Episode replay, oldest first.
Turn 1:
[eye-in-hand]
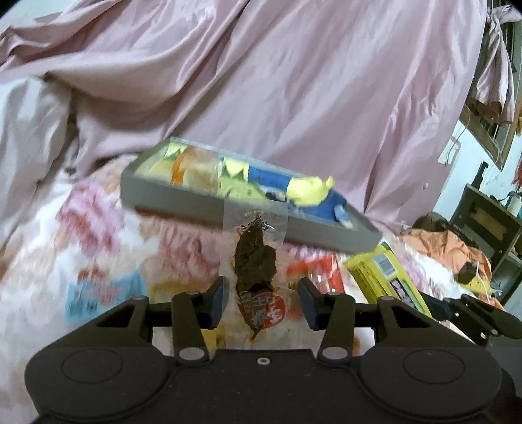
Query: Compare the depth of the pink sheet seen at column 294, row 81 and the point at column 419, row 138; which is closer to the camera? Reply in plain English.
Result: Weighing the pink sheet seen at column 294, row 81 against the point at column 419, row 138 for camera distance, the nearer is the pink sheet seen at column 294, row 81.
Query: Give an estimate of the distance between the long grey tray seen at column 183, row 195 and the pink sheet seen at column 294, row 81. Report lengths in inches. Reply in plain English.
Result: Going straight from the long grey tray seen at column 183, row 195 to the pink sheet seen at column 294, row 81 covers 16.8 in.
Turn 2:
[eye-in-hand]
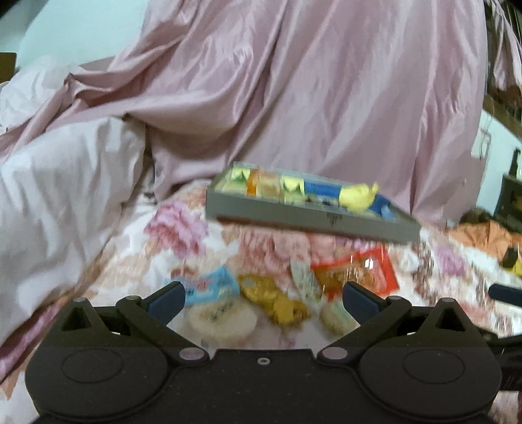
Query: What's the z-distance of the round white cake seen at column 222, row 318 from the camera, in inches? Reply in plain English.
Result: The scene depth at the round white cake seen at column 222, row 318 is 9.2 in.
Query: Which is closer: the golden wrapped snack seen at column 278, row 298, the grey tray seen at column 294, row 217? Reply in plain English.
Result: Looking at the golden wrapped snack seen at column 278, row 298 and the grey tray seen at column 294, row 217, what sits nearer the lens is the golden wrapped snack.
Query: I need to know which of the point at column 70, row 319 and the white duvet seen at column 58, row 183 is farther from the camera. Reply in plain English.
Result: Ranking the point at column 70, row 319 and the white duvet seen at column 58, row 183 by depth, the farther comes out as the white duvet seen at column 58, row 183.
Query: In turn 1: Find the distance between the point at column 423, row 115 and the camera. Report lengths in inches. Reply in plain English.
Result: The picture puts the point at column 423, row 115 at a depth of 22.0 in.
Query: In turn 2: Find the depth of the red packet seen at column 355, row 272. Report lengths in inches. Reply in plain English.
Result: Seen from the camera, the red packet seen at column 355, row 272 lies at a depth of 13.6 in.
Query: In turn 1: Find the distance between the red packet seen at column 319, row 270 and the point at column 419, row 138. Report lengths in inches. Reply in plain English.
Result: The actual distance between the red packet seen at column 319, row 270 and the point at column 419, row 138 is close to 22.6 in.
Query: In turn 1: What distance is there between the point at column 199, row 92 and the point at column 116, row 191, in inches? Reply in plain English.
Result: The point at column 116, row 191 lies at a distance from the point at column 199, row 92 of about 9.8 in.
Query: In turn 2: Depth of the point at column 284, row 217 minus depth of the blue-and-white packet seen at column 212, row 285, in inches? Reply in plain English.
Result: The difference in camera distance, the point at column 284, row 217 minus the blue-and-white packet seen at column 212, row 285, is 2.2 in.
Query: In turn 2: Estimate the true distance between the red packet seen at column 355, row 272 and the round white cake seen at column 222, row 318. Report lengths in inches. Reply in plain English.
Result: The Euclidean distance from the red packet seen at column 355, row 272 to the round white cake seen at column 222, row 318 measures 8.4 in.
